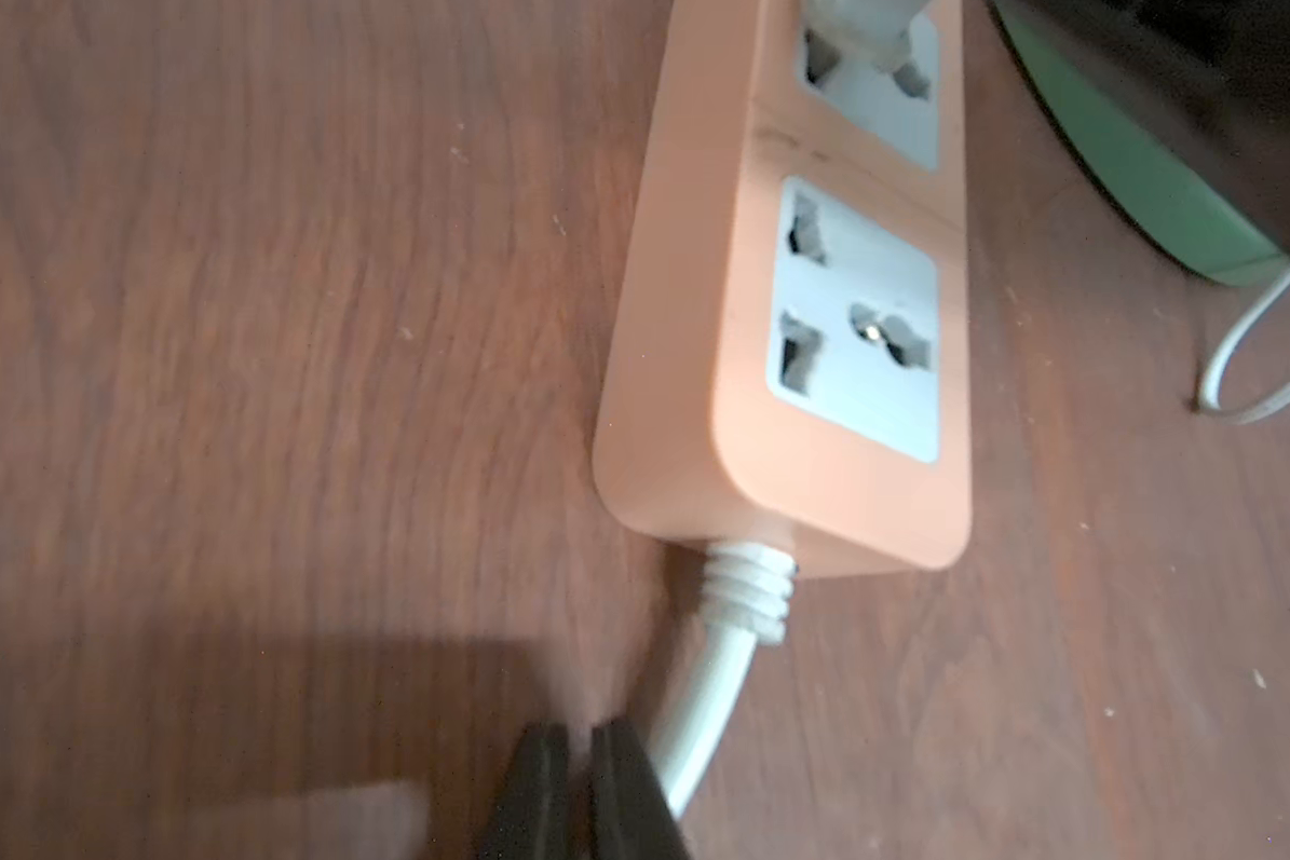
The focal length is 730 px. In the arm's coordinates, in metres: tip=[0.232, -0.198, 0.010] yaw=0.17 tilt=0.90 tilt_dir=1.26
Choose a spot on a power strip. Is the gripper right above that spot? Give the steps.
Power strip: at (784, 397)
Spot straight below the gripper: (570, 726)
Offset right in the image ≈ 0.013 m
Offset up in the image ≈ 0.038 m
Image right, in the arm's axes = (cos(yaw), sin(yaw)) = (cos(0.17), sin(0.17)) = (0.986, 0.169)
Image up, in the arm's axes = (-sin(yaw), cos(yaw)) = (-0.169, 0.986)
Move = offset right × image right + offset up × image up = 0.013 × (0.986, 0.169) + 0.038 × (-0.169, 0.986) = (0.006, 0.040) m
Goal = tip + move = (0.232, -0.198) + (0.006, 0.040) = (0.238, -0.158) m
Length of the move = √(0.006² + 0.040²) = 0.040 m
Lined up (within 0.02 m)? 0.040 ≥ 0.02, so no
